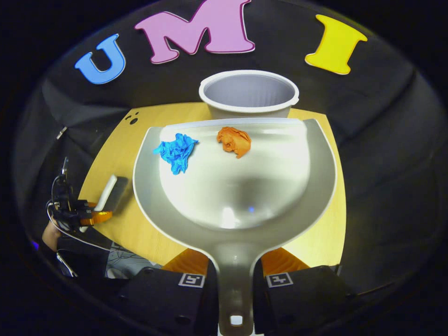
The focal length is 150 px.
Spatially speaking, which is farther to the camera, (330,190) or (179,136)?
(179,136)

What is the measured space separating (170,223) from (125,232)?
39.9 cm

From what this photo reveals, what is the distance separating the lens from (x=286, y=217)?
121 mm

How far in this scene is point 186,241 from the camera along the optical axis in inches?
4.09

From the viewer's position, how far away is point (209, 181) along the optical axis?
0.502 feet

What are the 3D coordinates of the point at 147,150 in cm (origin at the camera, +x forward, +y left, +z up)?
(15.8, 8.9, 2.4)

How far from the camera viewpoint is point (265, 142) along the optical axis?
0.508 feet

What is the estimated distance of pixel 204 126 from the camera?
0.166 m

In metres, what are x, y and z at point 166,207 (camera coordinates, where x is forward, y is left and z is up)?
(0.142, 0.060, -0.045)

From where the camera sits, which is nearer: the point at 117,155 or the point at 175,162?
the point at 175,162

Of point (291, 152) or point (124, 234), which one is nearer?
point (291, 152)

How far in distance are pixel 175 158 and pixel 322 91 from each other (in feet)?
1.707

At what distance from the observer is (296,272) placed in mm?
59

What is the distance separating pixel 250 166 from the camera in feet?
0.497

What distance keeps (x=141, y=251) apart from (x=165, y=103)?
0.709 meters

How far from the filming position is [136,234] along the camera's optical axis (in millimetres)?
355

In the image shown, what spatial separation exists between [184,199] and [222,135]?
0.286ft

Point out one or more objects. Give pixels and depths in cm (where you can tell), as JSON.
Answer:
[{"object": "blue wad", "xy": [176, 151], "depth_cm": 16.7}, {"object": "yellow wood-grain table", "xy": [121, 154], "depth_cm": 53.7}, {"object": "orange wad", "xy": [235, 140], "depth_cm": 15.6}, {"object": "garbage bin", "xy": [249, 93]}]
